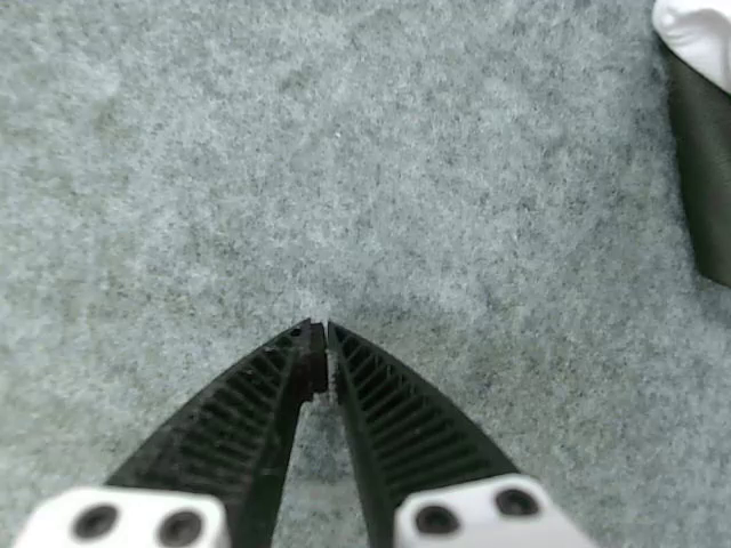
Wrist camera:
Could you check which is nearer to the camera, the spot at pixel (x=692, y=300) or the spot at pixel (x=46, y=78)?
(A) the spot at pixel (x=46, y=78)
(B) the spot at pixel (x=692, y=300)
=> A
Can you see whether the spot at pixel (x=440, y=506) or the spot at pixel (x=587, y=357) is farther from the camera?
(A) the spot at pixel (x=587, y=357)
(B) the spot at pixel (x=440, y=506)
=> A
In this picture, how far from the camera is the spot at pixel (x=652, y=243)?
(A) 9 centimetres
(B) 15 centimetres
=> B
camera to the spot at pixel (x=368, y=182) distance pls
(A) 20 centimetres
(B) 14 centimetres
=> B
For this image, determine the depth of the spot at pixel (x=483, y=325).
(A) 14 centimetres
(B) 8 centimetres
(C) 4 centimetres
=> A
